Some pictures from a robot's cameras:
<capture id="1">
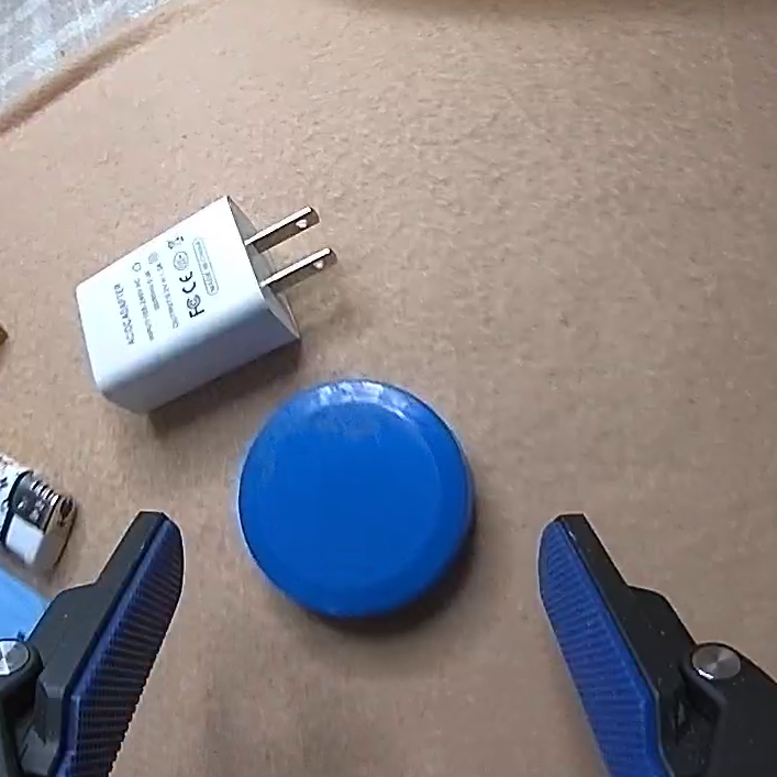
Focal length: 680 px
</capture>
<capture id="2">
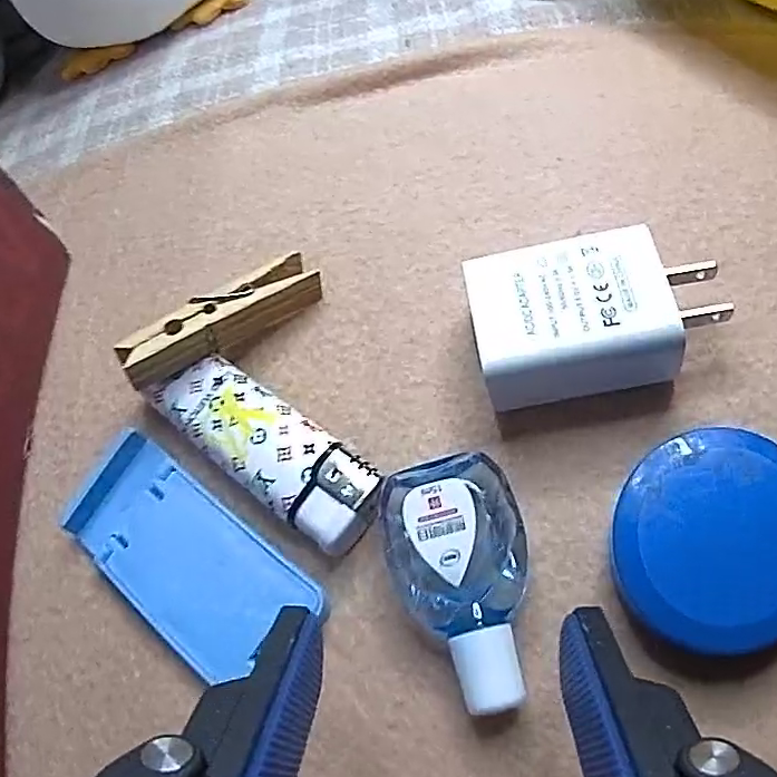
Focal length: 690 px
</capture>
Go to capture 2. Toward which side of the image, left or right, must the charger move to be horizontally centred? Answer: Left.
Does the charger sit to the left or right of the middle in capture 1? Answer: Left.
